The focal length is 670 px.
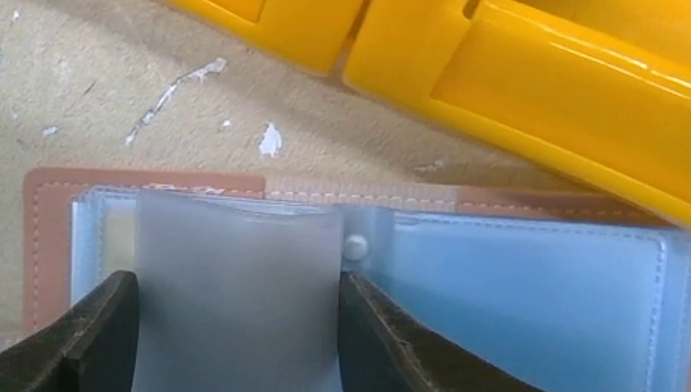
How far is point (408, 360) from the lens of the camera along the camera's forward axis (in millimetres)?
94

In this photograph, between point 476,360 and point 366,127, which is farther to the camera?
point 366,127

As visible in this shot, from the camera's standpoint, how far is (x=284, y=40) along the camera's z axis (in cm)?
11.7

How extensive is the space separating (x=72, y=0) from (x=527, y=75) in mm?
102

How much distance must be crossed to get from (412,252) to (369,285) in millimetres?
19

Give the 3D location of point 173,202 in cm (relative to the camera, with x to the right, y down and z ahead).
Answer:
(-3.8, 0.1, 14.3)

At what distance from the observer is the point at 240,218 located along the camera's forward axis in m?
0.14

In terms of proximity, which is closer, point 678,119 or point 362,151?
point 678,119

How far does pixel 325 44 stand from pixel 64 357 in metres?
0.07

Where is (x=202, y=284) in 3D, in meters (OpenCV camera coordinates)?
(-0.032, 0.019, 0.142)

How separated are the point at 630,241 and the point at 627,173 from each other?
0.03 m

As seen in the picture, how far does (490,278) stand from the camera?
149 mm

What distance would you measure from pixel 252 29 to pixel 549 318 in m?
0.09

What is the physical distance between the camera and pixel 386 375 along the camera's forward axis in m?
0.10

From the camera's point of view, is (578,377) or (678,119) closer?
(678,119)

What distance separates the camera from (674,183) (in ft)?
0.40

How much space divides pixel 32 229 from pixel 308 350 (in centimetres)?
7.4

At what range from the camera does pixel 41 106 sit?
0.493 feet

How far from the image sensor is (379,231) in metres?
0.15

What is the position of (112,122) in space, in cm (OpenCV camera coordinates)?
(-5.5, -1.7, 15.1)

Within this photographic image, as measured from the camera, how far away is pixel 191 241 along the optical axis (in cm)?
14.2
